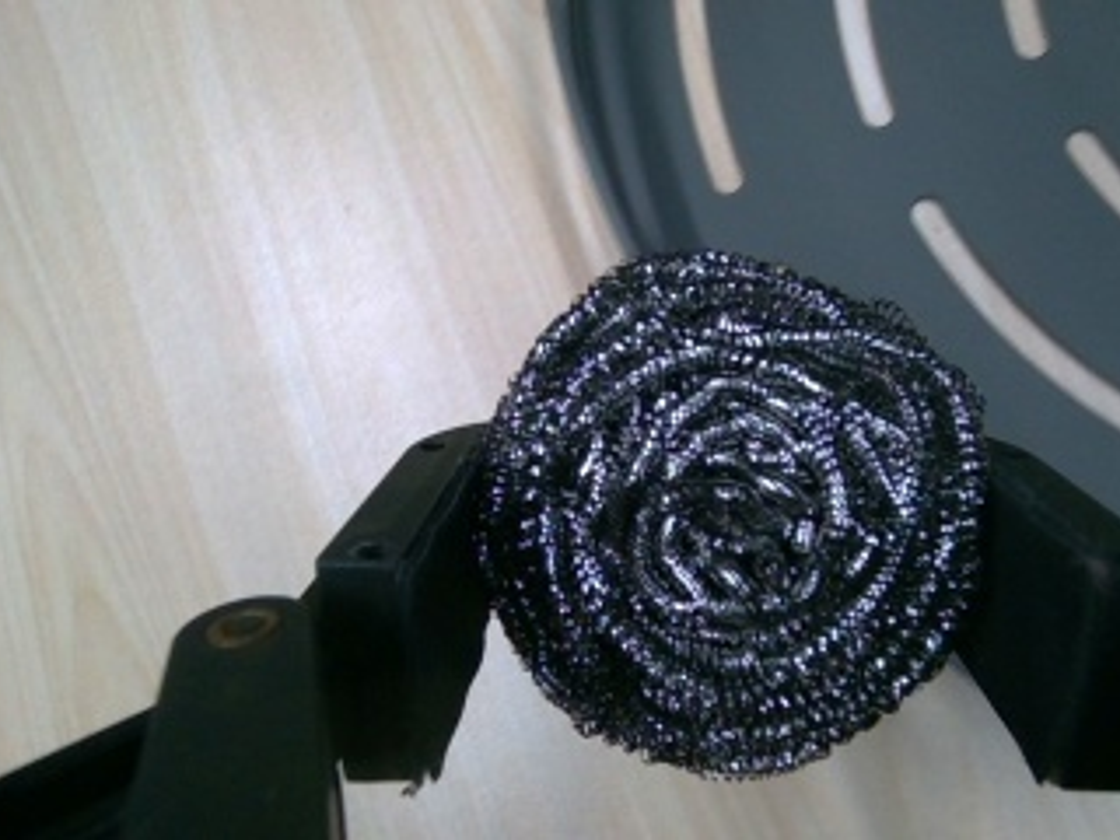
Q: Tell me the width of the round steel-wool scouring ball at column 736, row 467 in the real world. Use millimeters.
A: 48 millimeters.
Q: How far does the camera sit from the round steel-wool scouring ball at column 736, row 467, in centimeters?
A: 6.7 centimeters.
